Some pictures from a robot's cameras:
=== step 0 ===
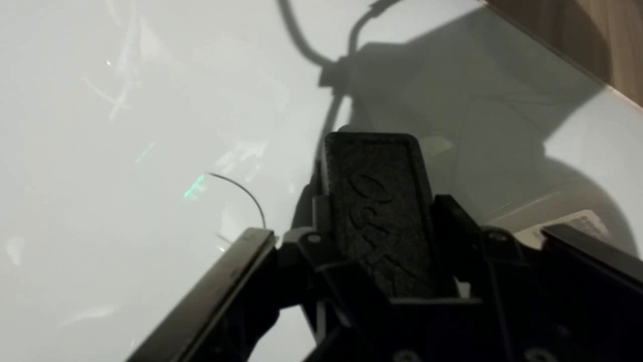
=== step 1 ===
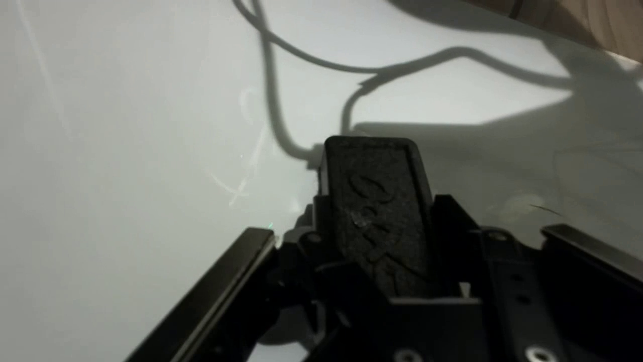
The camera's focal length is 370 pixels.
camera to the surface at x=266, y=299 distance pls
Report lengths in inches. 4.6 inches
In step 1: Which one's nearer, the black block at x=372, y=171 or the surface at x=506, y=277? the surface at x=506, y=277
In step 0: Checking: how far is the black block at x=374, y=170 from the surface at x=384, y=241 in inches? 1.4 inches
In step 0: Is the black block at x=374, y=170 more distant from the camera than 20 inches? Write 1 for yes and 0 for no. 0
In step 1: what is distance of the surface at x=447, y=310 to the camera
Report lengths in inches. 3.7 inches
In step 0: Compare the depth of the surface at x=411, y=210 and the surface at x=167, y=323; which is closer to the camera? the surface at x=167, y=323
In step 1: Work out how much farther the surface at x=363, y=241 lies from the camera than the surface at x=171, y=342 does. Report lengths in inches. 2.9 inches
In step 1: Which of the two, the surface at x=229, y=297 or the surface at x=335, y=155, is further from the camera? the surface at x=335, y=155
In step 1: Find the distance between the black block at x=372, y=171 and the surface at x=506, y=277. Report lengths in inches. 3.5 inches
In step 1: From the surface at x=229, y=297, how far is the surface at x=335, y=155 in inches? 3.9 inches
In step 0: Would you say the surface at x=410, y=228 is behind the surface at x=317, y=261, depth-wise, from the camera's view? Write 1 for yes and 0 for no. 1
